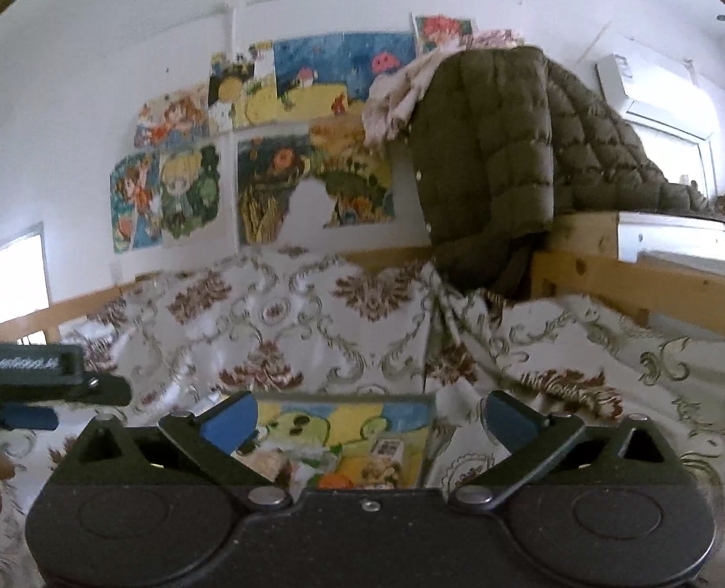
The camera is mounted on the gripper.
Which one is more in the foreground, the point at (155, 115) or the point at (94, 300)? Checking the point at (155, 115) against the point at (94, 300), the one with less depth is the point at (94, 300).
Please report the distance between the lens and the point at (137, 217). The scene depth at the point at (137, 217) is 1.130 metres.
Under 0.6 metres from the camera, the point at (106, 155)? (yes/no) no
